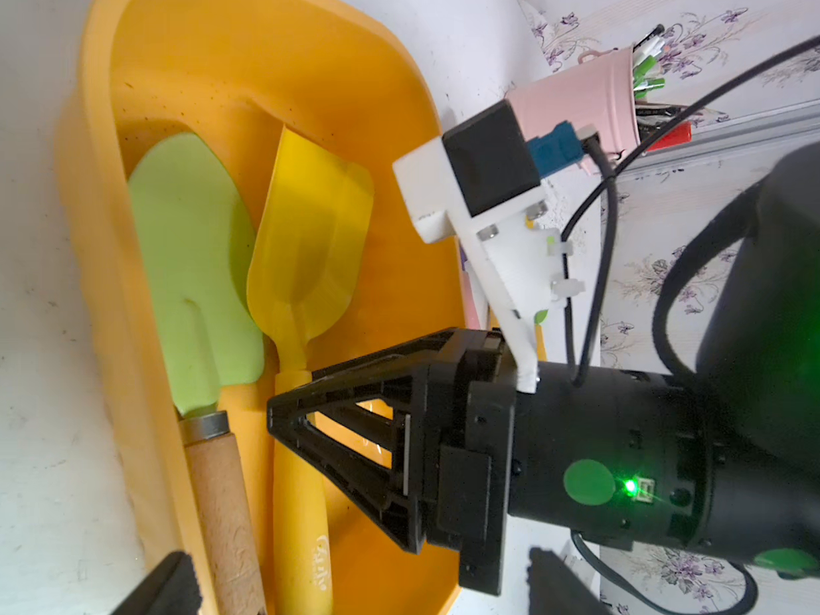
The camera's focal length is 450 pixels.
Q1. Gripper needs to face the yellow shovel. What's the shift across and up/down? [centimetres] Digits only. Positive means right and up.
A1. -3.0, +2.3

